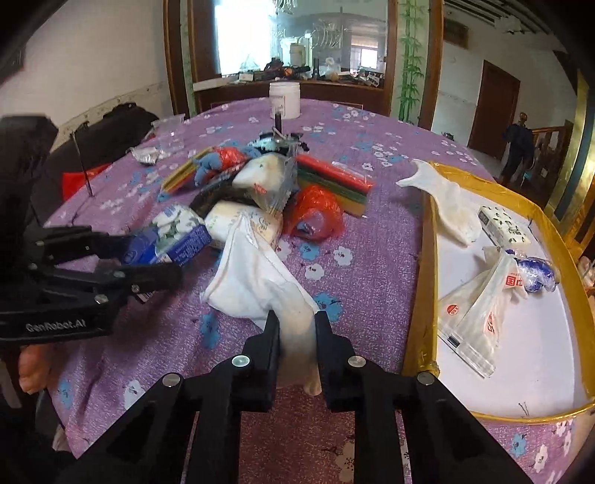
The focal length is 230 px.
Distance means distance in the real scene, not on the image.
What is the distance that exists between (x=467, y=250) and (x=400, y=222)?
84mm

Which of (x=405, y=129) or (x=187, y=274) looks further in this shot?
(x=405, y=129)

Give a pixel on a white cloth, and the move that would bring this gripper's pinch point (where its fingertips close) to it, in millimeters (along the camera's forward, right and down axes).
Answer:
[256,276], offset (-3, -22, -26)

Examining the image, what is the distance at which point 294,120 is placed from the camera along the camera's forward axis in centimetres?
53.2

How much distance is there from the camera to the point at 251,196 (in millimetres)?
181

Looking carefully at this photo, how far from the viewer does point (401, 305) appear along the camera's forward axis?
156 mm

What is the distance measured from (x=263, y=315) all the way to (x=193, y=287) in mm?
77

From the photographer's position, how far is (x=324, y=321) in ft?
0.352

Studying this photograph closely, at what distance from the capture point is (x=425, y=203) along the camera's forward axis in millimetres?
216

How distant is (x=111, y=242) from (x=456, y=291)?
27.8cm

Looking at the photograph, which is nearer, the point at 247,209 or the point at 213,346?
the point at 213,346

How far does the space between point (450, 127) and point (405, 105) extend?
357.9 centimetres

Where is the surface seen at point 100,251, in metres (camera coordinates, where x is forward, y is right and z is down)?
(0.134, -0.153, -0.005)

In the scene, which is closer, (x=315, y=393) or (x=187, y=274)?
(x=315, y=393)

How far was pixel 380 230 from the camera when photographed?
220 millimetres

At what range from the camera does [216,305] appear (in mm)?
133

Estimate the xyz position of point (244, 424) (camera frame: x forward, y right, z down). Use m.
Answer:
(0.101, -0.027, 0.093)

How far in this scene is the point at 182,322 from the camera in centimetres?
14.6
